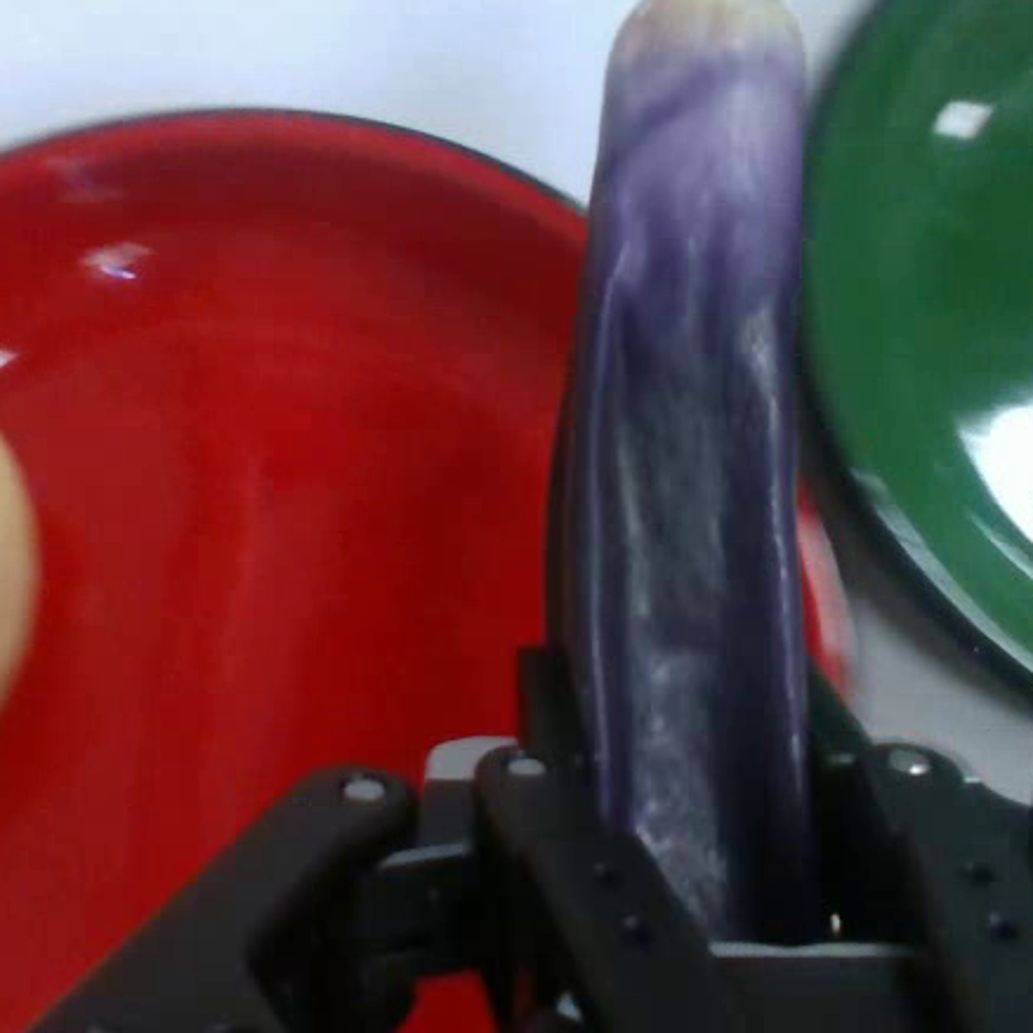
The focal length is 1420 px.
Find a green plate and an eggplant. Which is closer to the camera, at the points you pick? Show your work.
Green plate: at (1012, 350), depth ≈ 29.9 cm
Eggplant: at (687, 494), depth ≈ 16.3 cm
Depths: 16.3 < 29.9
Answer: eggplant
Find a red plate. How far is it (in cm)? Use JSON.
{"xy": [260, 536], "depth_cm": 30.1}
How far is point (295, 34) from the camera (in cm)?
34.3
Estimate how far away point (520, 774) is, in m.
0.132
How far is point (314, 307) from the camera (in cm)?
31.5
